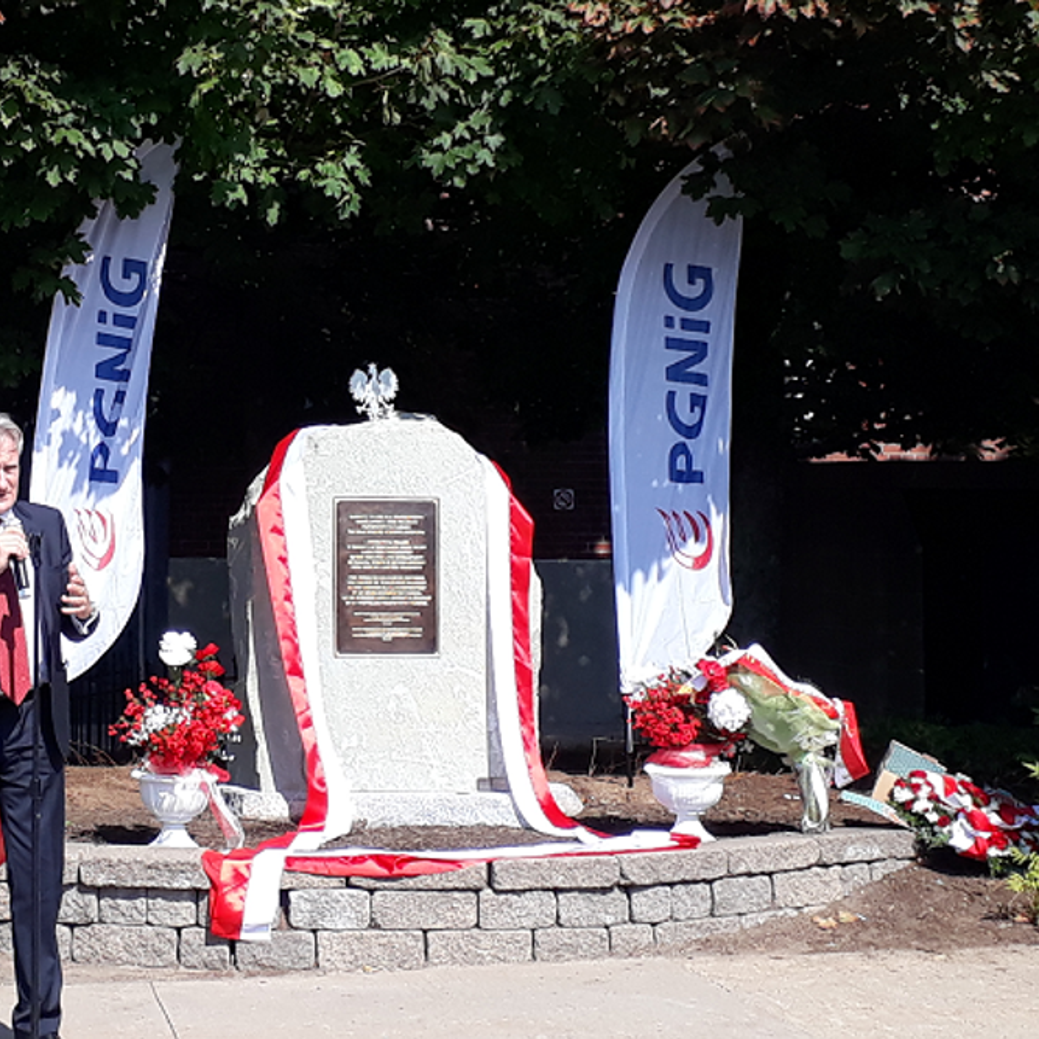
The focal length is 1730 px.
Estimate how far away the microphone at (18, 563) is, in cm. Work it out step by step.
Edge pixels: (5, 516), (27, 590)
True size across the view ≈ 22.0 cm
Size in the image = sqrt((27 - 5)^2 + (590 - 516)^2) = 77 px
Depth = focal length * true size / size in the image = 1730 * 22.0 / 77 = 494.3 cm
